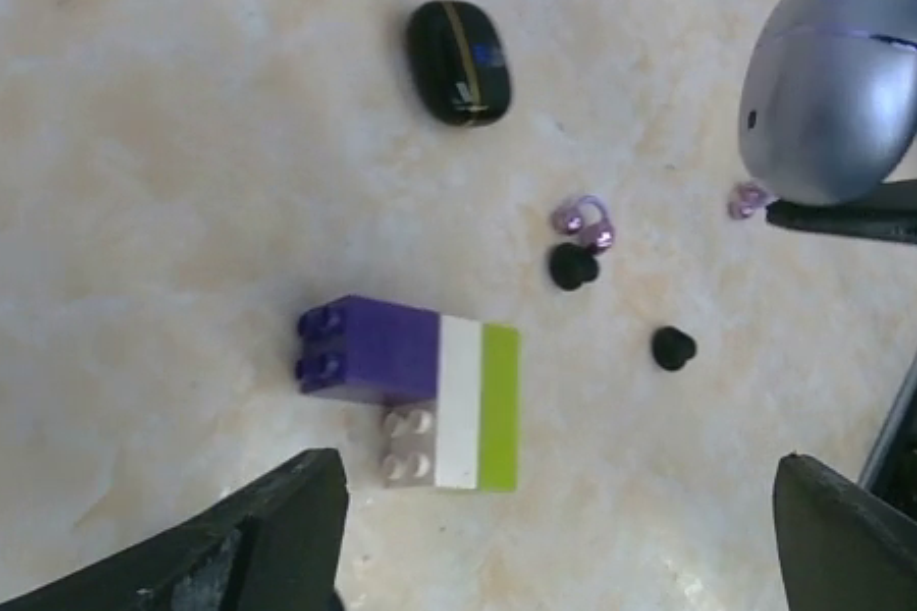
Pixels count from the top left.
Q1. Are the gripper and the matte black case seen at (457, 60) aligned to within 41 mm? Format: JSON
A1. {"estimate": false}

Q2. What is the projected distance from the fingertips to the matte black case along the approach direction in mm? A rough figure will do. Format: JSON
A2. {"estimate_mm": 249}

